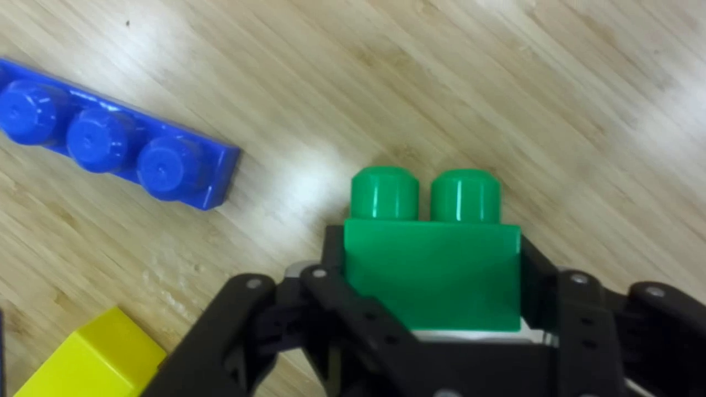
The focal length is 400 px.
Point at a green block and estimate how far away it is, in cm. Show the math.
Location: (437, 266)
Endpoints: (345, 247), (519, 249)
Span in pixels = sqrt((519 - 345)^2 + (249 - 247)^2) = 174 px
True span: about 6.3 cm
Distance = focal length * true span / span in pixels = 400 * 6.3 / 174 = 14.5 cm
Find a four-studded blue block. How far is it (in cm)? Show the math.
Location: (118, 142)
Endpoints: (95, 172), (121, 104)
Span in pixels = sqrt((121 - 95)^2 + (172 - 104)^2) = 73 px
True span: about 3.3 cm
Distance = focal length * true span / span in pixels = 400 * 3.3 / 73 = 18.1 cm
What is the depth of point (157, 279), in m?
0.212
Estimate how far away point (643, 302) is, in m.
0.113
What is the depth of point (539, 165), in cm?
19.3
